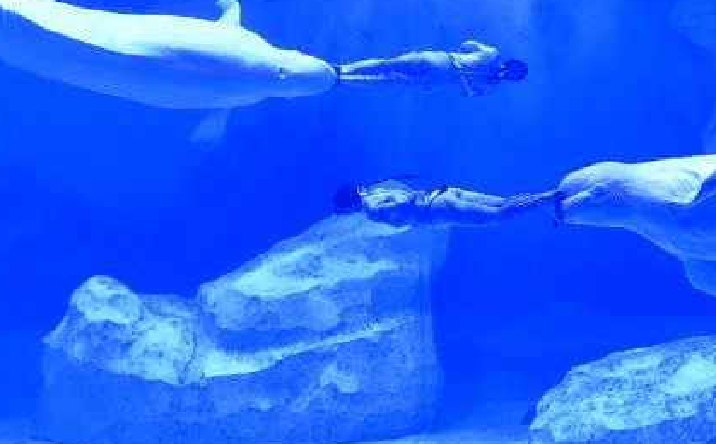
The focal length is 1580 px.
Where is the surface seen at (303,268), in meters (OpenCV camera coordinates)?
(-0.52, 0.46, 15.61)

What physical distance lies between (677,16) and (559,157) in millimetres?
4142

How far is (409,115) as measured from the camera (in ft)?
74.4

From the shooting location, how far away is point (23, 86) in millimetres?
25083

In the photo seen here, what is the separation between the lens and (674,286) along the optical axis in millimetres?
24540

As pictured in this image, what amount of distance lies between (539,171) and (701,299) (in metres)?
3.51

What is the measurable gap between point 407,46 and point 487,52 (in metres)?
3.49

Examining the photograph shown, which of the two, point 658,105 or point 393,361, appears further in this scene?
point 658,105

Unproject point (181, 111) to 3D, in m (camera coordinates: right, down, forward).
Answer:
(-2.47, -1.56, 22.97)

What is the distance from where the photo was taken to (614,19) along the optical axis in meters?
21.5

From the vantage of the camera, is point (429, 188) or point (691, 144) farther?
point (691, 144)

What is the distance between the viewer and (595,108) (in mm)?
22618

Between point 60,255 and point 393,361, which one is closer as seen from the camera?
point 393,361

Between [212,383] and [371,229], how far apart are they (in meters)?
2.13

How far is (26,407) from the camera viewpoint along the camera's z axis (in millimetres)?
22633

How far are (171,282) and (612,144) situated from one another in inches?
308

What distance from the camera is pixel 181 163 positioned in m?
24.8

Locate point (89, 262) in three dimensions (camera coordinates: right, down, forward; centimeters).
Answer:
(-421, 64, 2586)

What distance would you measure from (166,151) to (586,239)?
21.7 ft

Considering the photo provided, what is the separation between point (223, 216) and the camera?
83.4 ft

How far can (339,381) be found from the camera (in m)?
15.5

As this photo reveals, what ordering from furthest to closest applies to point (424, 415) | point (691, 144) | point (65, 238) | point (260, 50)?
point (65, 238)
point (691, 144)
point (424, 415)
point (260, 50)

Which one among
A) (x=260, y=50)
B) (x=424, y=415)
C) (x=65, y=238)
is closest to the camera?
(x=260, y=50)
